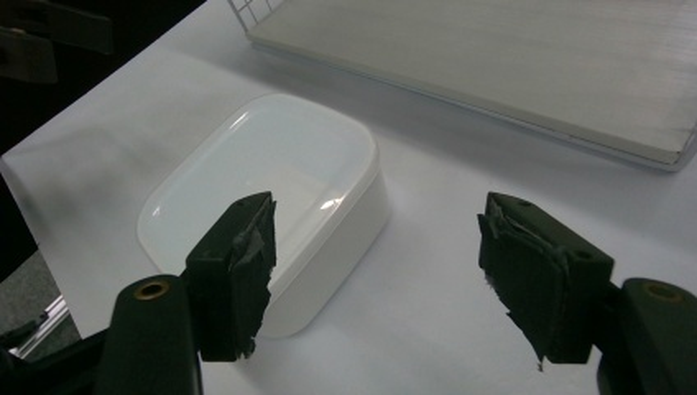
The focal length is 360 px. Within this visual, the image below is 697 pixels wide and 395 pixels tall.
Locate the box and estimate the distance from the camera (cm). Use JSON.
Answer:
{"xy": [263, 180], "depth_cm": 19.4}

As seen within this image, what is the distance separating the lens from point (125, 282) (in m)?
0.267

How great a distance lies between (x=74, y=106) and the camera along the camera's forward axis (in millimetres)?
452

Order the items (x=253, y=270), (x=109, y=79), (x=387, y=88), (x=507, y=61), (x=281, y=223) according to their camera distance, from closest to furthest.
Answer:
(x=253, y=270) < (x=281, y=223) < (x=507, y=61) < (x=387, y=88) < (x=109, y=79)

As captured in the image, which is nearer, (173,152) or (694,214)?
(694,214)

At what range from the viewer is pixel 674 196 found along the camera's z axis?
188mm

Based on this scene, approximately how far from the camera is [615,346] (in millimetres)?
64

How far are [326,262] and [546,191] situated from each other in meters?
0.137

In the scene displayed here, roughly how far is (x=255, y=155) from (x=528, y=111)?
6.87 inches

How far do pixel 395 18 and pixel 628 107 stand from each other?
20.3 cm

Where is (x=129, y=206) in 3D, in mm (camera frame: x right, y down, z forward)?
(-193, 8, 313)

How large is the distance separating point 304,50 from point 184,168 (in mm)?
193

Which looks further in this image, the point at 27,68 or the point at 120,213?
the point at 120,213

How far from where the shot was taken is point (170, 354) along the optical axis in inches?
2.05

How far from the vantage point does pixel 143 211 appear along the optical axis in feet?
0.673

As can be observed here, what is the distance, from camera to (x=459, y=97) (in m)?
0.259

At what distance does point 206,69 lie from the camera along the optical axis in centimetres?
40.5

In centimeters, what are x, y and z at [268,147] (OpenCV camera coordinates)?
(-4.6, -2.9, 20.6)
